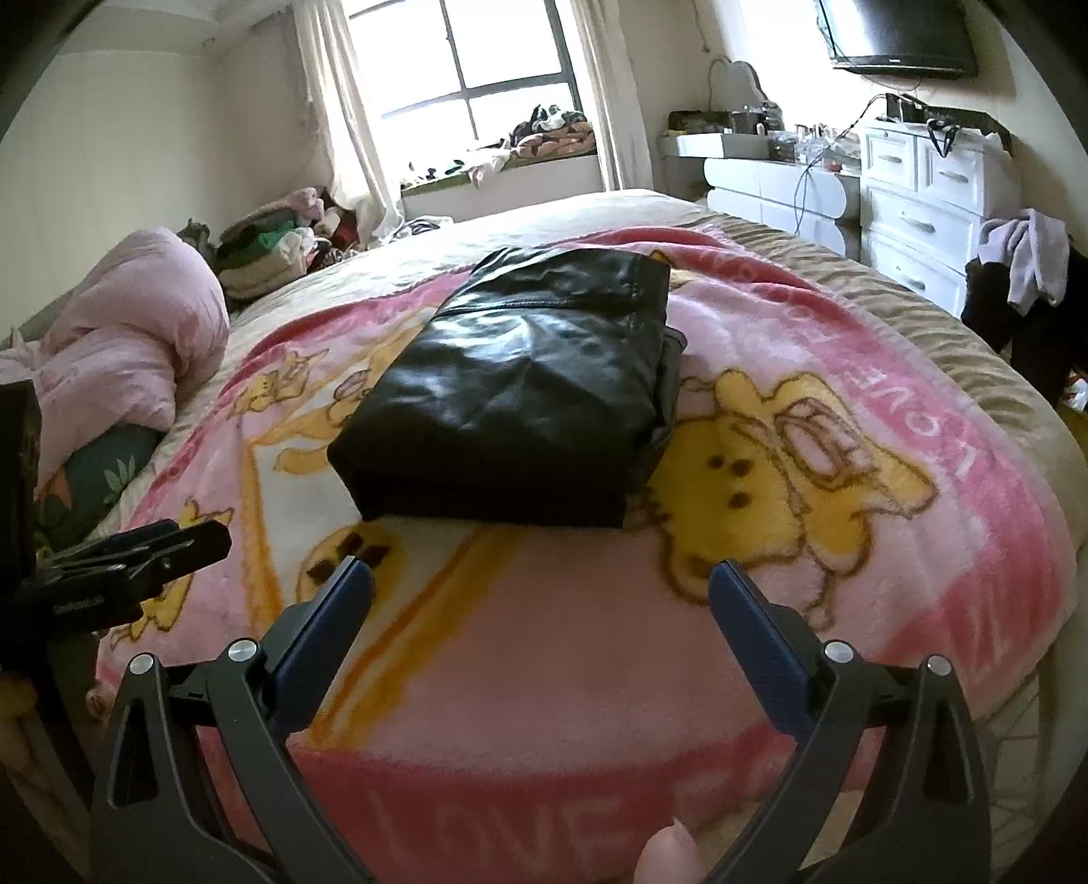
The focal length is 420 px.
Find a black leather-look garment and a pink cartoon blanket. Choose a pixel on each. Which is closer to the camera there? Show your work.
Black leather-look garment: at (530, 406), depth ~ 22.0 cm
Pink cartoon blanket: at (534, 698), depth ~ 16.3 cm
Comparison: 16.3 < 22.0
Answer: pink cartoon blanket
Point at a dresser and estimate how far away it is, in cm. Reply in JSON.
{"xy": [757, 192], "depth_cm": 162.9}
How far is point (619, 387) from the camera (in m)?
0.22
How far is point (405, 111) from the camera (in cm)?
248.0
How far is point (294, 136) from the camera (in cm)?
200.6
